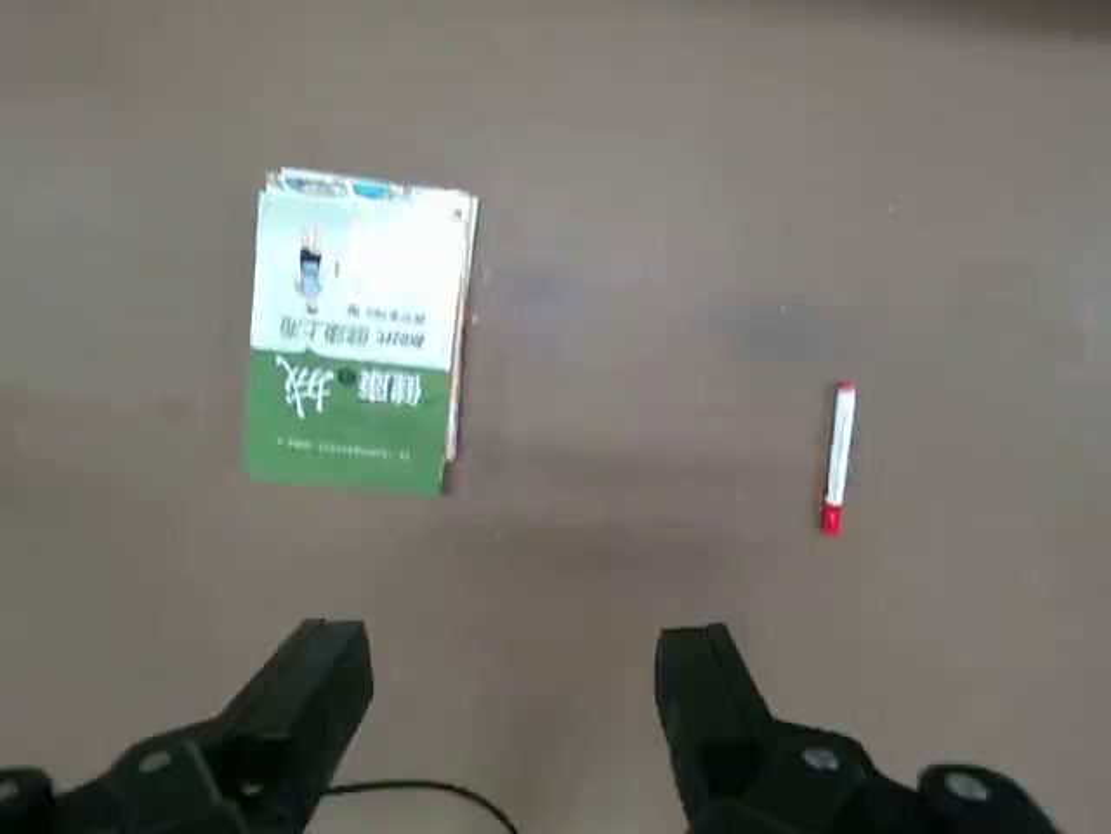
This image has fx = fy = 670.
Operator: The green book is how far from the camera? No need to be exact.
Robot: 57 cm
Operator: width check, the green book vs 8 cm: is it wider
Reply YES or NO.
Robot: YES
Operator: Determine the length of the green book. No need to be exact.
Robot: 26 cm
